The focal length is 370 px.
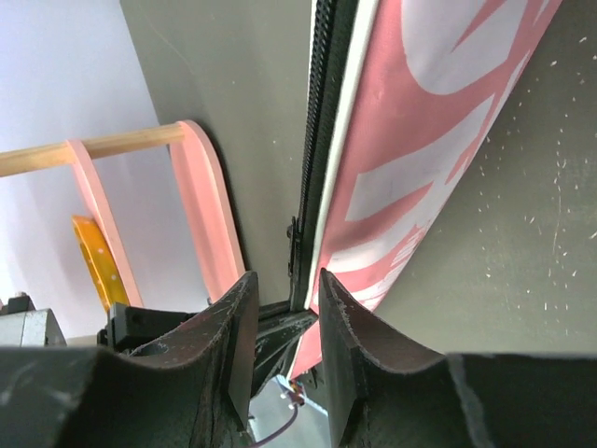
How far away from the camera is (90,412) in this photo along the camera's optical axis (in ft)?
0.104

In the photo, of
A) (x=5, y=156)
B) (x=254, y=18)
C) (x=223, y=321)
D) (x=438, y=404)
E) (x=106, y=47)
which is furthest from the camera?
(x=106, y=47)

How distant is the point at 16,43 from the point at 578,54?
87.6 centimetres

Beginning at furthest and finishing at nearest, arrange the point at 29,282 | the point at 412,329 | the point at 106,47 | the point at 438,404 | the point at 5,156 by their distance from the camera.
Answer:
the point at 106,47
the point at 29,282
the point at 5,156
the point at 412,329
the point at 438,404

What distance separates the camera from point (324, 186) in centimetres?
15.7

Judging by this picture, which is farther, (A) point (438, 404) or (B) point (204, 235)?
(B) point (204, 235)

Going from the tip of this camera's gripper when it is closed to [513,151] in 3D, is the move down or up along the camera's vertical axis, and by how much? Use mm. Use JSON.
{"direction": "up", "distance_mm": 69}

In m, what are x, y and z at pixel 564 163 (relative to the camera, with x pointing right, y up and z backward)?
(0.158, 0.037, -0.214)

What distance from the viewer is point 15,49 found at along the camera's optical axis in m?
0.681

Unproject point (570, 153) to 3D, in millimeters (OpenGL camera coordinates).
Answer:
(158, 43, -210)

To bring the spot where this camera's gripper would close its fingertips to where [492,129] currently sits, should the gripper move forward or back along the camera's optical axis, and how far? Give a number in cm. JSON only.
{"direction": "forward", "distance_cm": 9.1}

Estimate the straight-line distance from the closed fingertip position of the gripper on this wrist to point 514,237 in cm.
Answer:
18.5

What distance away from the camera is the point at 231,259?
23.85 inches

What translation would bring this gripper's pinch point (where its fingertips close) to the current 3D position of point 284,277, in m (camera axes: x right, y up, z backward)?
(-0.016, -0.054, -0.386)

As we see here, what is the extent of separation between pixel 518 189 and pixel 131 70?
819mm

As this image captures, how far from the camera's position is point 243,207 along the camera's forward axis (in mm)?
569

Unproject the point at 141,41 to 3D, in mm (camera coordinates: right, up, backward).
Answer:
(-304, 359, -700)

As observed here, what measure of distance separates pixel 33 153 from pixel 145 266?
0.385 metres

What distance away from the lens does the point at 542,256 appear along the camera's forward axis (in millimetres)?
241

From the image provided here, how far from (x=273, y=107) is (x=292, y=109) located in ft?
0.116

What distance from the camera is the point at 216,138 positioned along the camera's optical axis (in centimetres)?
56.8

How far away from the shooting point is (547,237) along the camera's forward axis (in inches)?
9.23

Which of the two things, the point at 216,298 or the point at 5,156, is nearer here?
the point at 5,156

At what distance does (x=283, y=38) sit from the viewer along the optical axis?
0.374 meters

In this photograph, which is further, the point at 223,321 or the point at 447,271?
the point at 447,271

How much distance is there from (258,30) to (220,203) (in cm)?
25.9

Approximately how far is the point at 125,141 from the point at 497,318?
0.526 meters
